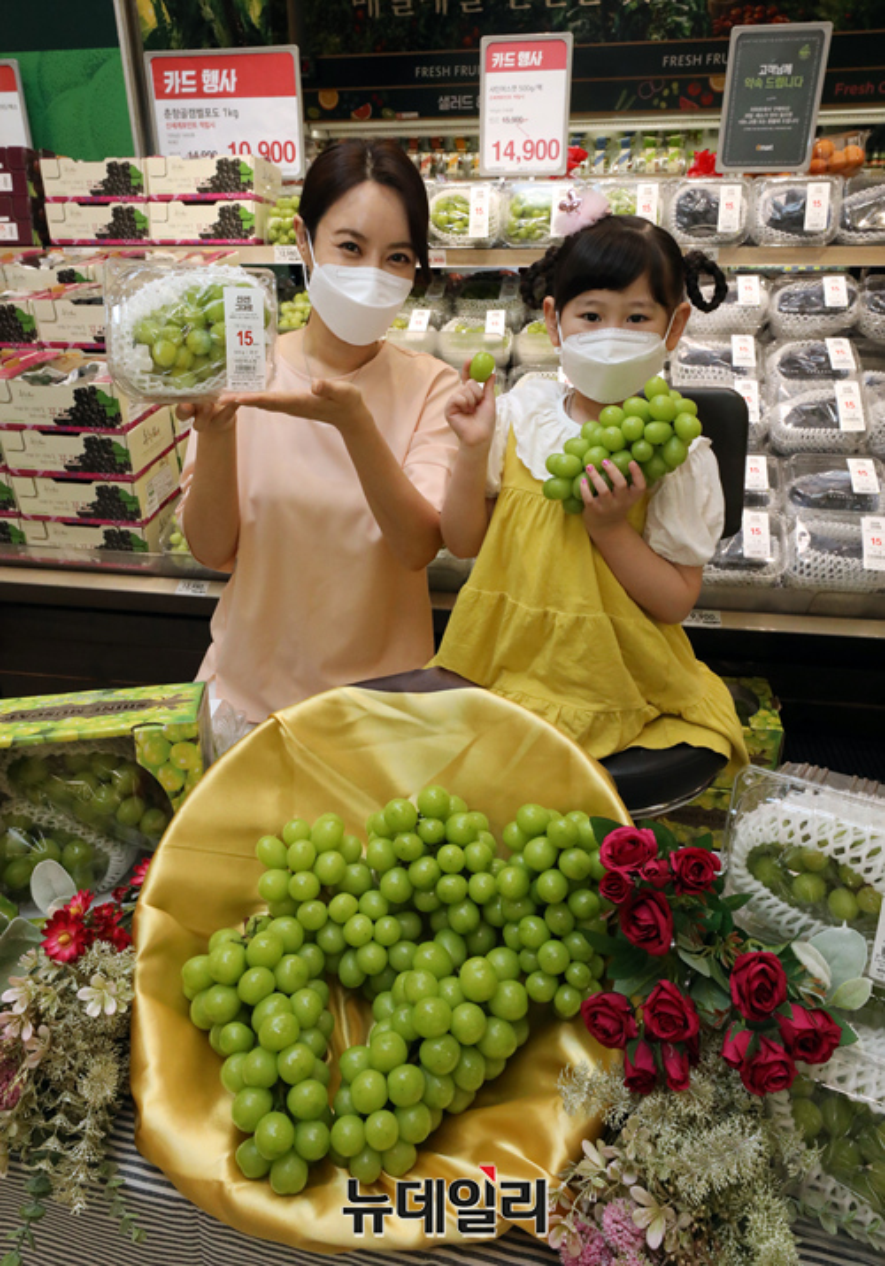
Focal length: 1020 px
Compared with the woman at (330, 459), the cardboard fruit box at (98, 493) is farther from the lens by 55.9 centimeters.
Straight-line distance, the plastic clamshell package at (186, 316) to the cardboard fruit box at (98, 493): 91.9 centimeters.
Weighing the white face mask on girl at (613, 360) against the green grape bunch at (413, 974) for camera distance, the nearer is the green grape bunch.
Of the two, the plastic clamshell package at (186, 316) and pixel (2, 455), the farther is pixel (2, 455).
